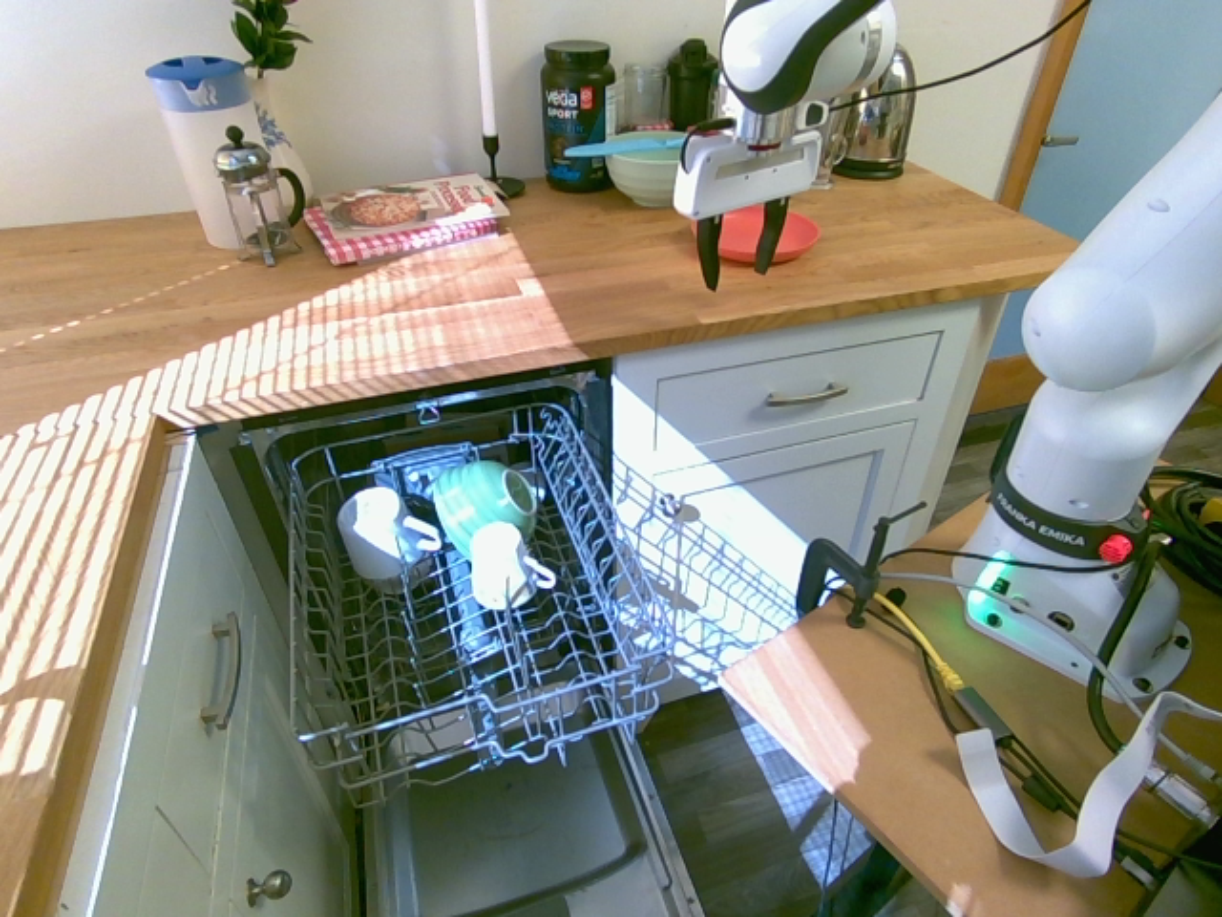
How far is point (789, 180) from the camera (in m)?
0.86
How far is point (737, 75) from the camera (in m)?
0.64
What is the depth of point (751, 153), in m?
0.80
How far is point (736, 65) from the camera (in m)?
0.64
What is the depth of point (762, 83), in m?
0.63
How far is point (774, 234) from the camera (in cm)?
89.9
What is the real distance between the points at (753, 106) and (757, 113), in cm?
1.2
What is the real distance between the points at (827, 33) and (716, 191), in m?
0.23
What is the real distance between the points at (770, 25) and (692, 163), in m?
0.18
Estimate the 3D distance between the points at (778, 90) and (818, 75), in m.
0.04
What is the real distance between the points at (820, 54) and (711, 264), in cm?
28.3
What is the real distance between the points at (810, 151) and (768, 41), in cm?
26.0
